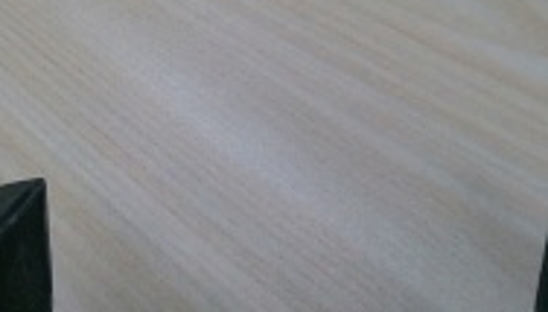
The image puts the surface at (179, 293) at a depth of 4.9 inches.
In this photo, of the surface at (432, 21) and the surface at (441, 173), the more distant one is the surface at (432, 21).
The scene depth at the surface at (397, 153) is 5.6 inches.
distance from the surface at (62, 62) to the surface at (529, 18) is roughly 4.6 inches
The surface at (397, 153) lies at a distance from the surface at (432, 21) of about 1.6 inches.
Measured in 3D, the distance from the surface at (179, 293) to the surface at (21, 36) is 3.3 inches.
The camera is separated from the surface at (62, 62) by 6.1 inches.
